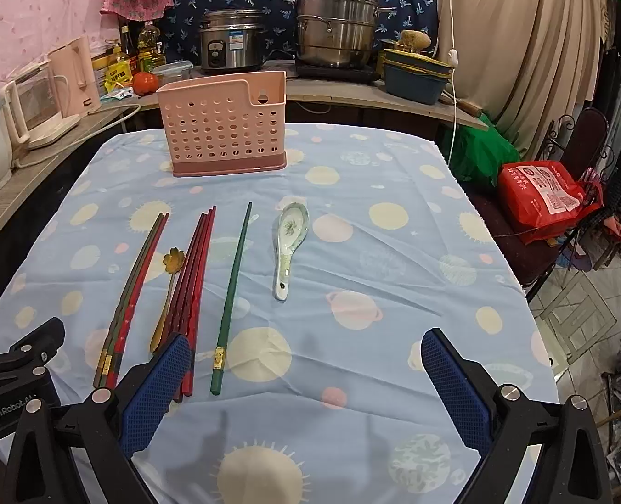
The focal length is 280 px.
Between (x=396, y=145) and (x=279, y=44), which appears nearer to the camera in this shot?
(x=396, y=145)

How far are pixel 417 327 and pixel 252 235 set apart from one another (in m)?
0.20

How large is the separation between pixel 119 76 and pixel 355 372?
1.13 m

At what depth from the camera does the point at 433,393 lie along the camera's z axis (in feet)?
0.66

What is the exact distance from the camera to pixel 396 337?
23.8cm

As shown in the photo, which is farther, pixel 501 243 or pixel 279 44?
pixel 279 44

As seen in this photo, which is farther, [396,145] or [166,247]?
[396,145]

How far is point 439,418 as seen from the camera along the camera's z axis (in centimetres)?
18.4

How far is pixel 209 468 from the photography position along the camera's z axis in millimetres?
151

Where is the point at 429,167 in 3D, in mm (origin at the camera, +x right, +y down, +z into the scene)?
(217, -155, 473)

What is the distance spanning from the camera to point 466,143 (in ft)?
2.73

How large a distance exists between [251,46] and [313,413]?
1.10 meters

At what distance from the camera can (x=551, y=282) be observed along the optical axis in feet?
3.74

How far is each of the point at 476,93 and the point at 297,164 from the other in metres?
1.08

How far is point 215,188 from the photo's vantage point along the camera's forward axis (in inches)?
15.15

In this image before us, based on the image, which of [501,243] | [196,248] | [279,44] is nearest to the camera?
[196,248]

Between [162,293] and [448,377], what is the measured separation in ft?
0.86

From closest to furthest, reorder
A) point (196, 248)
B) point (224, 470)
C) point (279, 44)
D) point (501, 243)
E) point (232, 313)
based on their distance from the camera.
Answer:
point (224, 470)
point (232, 313)
point (196, 248)
point (501, 243)
point (279, 44)

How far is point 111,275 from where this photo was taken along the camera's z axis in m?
0.27

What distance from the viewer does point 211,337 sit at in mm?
230

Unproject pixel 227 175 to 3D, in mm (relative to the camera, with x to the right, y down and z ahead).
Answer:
(-126, -117, 412)

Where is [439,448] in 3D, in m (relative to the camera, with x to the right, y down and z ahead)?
(0.101, 0.153, 0.166)

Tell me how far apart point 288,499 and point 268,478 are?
0.071 ft
